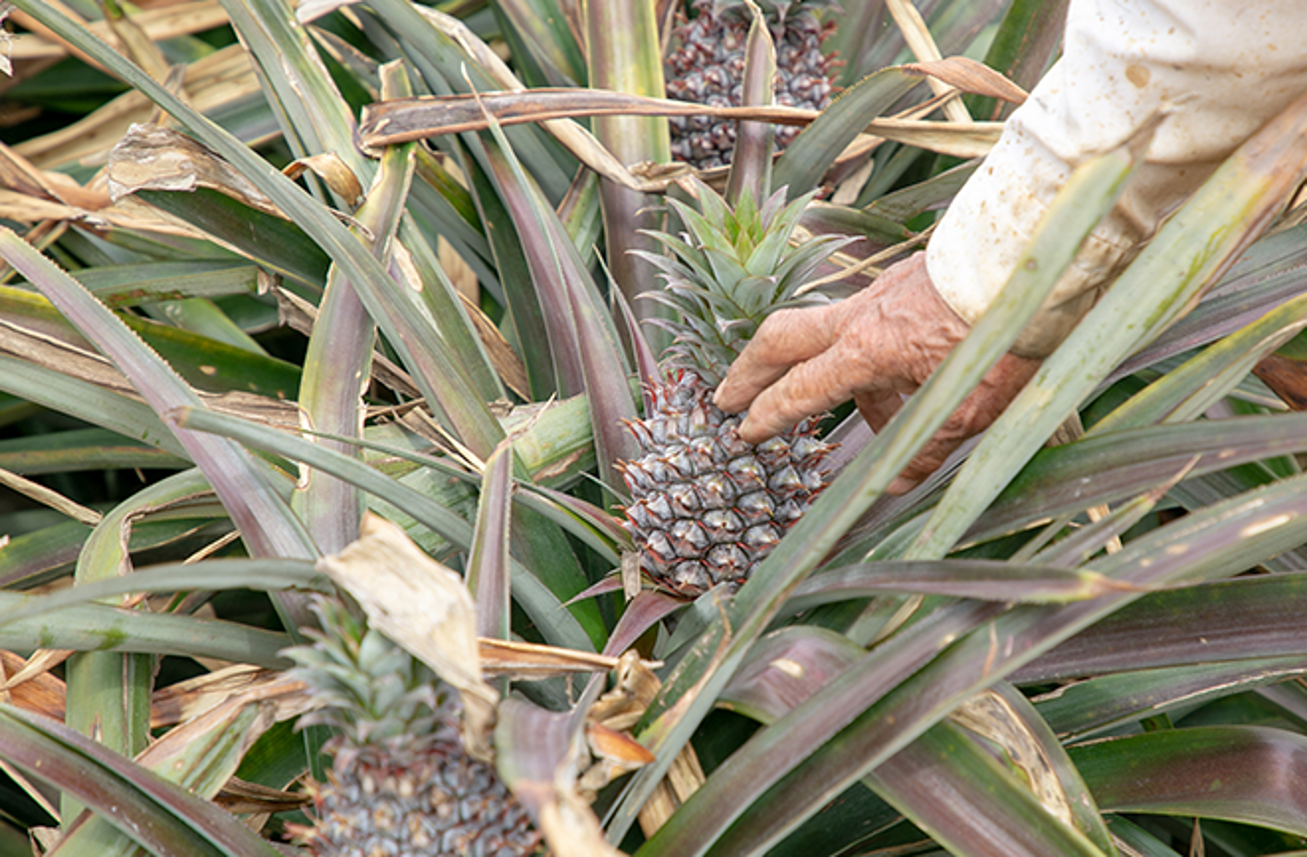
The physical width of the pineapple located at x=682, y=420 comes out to 3.8 in.
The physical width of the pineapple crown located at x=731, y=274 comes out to 4.8 in.
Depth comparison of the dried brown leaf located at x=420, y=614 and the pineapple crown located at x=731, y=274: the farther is the pineapple crown.
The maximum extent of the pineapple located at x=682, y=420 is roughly 9.2 in.
